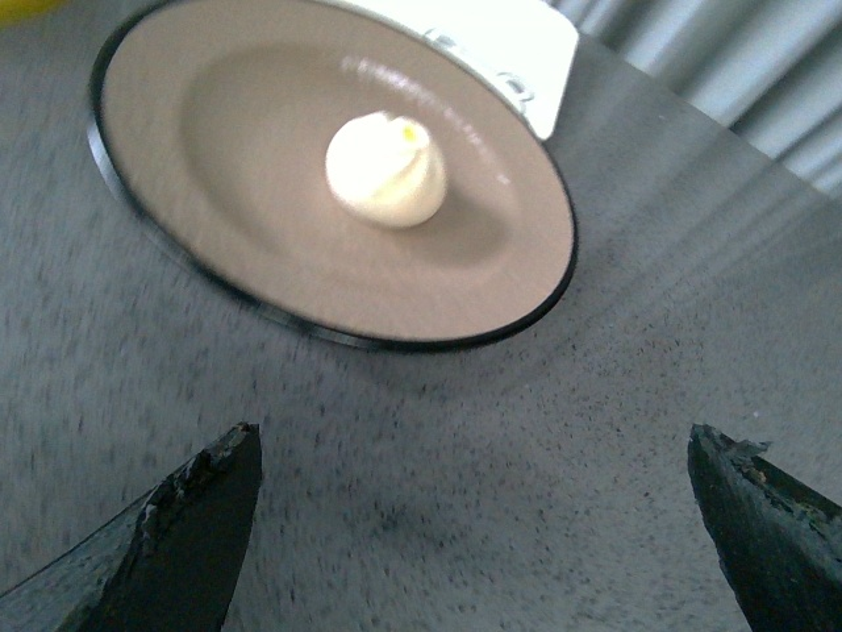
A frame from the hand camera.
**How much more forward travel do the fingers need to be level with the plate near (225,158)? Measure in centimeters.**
16.1 cm forward.

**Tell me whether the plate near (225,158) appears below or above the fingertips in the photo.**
The plate near (225,158) appears above the fingertips in the photo.

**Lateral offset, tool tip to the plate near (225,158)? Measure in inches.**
3.8 in to the left or so.

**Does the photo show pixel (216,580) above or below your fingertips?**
Pixel (216,580) appears below the fingertips in the photo.

